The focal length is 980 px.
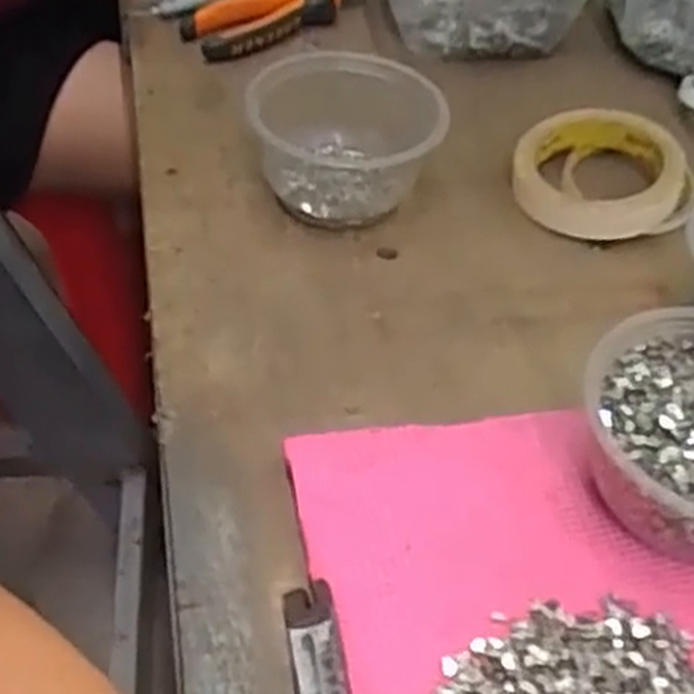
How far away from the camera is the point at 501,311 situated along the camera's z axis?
0.549m

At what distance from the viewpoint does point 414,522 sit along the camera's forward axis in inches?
17.25

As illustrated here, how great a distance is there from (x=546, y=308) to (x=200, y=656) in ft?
0.892

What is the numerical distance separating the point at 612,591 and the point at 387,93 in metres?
0.329

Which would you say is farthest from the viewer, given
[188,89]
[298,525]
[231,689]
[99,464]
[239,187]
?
[99,464]

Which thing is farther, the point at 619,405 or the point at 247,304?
the point at 247,304

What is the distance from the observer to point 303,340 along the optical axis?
1.675 feet

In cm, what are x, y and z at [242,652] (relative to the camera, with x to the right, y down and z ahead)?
(-4.3, 12.7, 40.5)

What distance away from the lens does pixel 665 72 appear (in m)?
0.701

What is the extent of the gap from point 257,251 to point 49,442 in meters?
0.580

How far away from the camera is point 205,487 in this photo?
18.12 inches

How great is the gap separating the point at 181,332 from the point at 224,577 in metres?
0.144

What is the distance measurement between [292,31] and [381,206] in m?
0.193

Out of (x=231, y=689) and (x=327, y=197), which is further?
(x=327, y=197)

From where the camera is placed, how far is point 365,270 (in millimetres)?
556

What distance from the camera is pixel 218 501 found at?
0.457 metres

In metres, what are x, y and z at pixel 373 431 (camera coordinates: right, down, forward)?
(0.013, 0.041, 0.472)

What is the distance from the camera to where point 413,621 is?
404 mm

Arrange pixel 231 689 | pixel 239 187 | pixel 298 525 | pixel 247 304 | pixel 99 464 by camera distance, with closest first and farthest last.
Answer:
pixel 231 689
pixel 298 525
pixel 247 304
pixel 239 187
pixel 99 464

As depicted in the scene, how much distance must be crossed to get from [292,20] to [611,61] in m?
0.236

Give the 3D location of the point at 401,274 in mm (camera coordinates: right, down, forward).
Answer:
(31, -41, 559)

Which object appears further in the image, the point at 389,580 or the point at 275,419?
the point at 275,419

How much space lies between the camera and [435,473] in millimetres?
456
